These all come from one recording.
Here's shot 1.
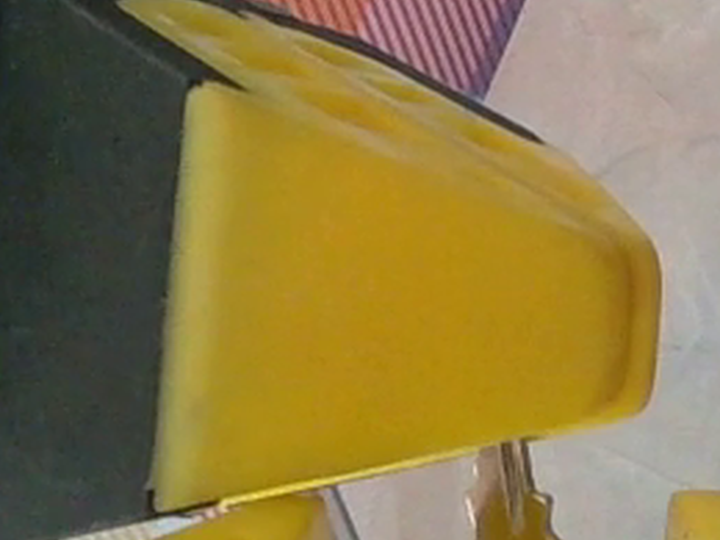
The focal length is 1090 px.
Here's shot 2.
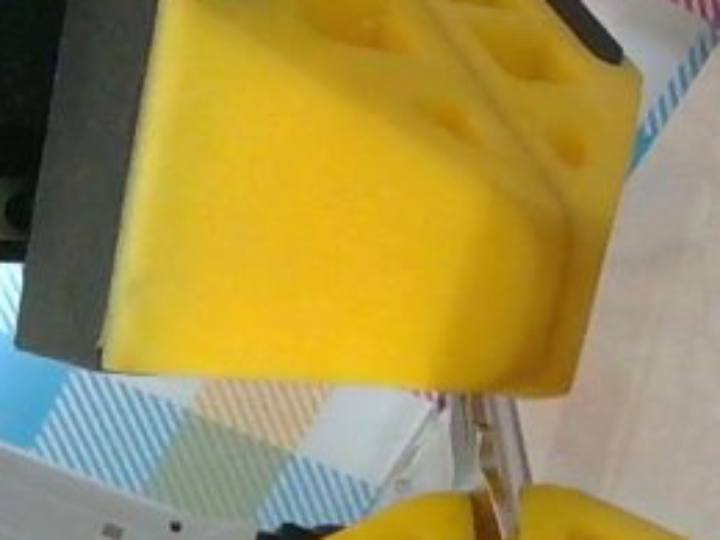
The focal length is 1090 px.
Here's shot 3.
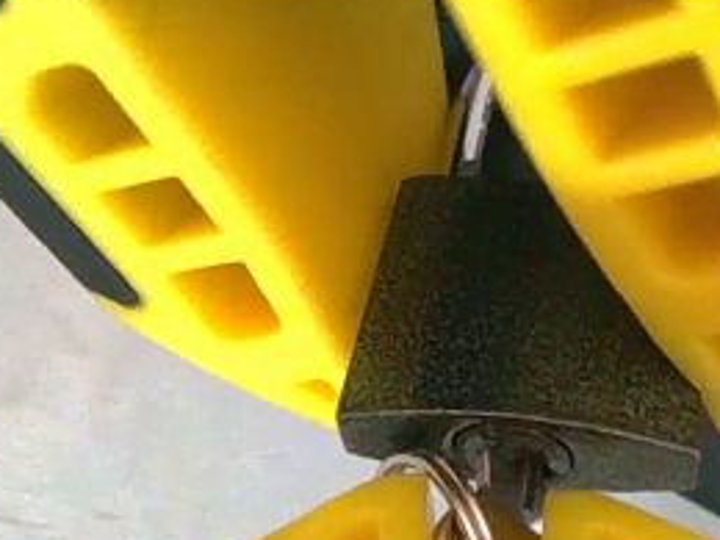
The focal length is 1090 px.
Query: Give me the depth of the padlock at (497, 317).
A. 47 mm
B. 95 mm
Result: B
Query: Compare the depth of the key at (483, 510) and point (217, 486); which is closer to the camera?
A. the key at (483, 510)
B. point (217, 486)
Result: A
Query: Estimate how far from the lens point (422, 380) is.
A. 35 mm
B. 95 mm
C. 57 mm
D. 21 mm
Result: B
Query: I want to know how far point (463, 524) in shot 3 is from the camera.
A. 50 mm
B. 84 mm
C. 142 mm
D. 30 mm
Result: B
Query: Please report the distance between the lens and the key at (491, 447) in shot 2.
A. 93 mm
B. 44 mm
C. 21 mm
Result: A
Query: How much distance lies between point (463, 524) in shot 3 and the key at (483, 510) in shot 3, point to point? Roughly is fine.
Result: 3 mm
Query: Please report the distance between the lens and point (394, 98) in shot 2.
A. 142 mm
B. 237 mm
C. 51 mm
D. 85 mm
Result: D
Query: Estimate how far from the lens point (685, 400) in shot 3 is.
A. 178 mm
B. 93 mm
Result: B
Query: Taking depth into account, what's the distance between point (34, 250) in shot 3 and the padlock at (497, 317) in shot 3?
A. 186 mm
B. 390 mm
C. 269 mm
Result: A
